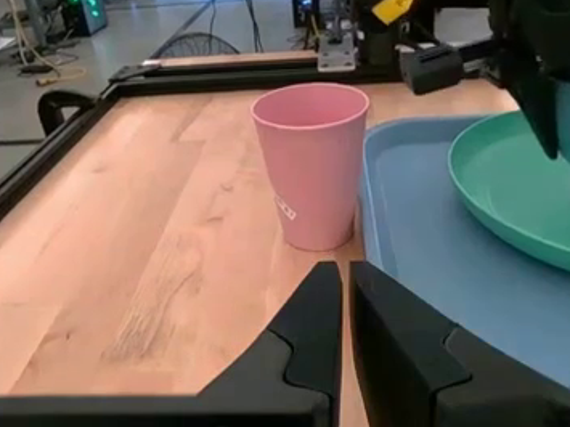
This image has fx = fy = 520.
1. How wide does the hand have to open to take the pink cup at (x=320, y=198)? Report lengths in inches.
About 2.6 in, judging by the image.
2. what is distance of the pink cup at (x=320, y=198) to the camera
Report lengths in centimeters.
Close to 37.0 cm.
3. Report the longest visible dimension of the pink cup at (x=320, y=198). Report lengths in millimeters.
Looks like 124 mm.
